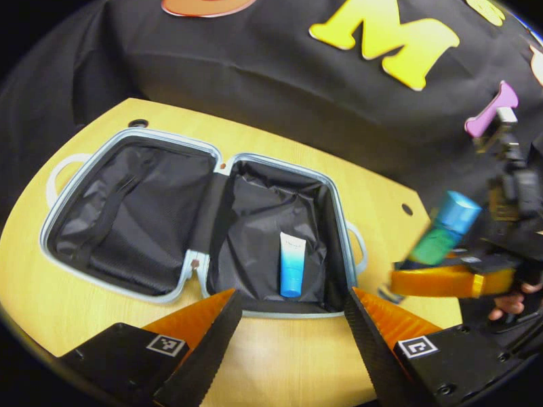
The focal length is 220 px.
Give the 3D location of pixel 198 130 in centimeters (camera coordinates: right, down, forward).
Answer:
(-19.0, -20.9, 50.0)

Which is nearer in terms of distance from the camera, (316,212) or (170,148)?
(170,148)

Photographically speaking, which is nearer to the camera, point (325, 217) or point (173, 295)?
point (173, 295)

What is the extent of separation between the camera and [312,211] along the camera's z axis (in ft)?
1.415

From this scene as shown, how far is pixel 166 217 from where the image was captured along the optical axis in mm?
270

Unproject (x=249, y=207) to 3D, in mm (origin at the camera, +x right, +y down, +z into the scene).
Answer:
(-40, 8, 381)

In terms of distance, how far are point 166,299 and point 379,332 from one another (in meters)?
0.203

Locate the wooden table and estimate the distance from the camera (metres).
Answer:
[287,363], 0.225 metres

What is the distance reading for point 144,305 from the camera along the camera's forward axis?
218 millimetres

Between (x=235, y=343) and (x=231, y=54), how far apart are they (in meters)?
0.642

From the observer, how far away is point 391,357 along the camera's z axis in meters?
0.056

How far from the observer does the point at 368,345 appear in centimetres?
8.0

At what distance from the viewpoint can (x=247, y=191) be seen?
40.5 cm

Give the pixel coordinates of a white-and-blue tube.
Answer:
(292, 265)

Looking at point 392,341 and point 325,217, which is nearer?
point 392,341

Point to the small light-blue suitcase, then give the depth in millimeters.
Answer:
[173,139], 347 millimeters

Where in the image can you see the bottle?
(443, 229)

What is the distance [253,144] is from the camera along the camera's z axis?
54.1cm

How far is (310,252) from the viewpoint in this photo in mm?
359

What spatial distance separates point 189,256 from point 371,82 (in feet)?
1.847

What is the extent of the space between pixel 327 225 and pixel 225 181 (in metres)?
0.202
